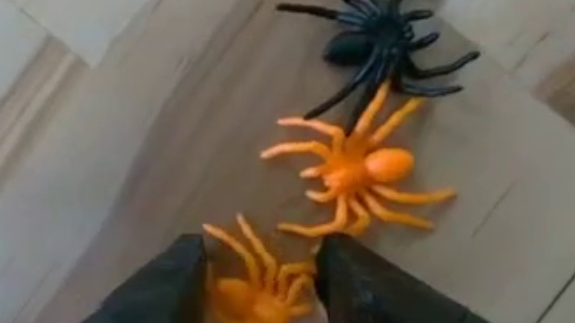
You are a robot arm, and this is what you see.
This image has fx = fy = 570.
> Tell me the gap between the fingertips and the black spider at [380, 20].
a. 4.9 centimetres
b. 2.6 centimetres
a
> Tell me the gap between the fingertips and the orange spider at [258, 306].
1.1 centimetres
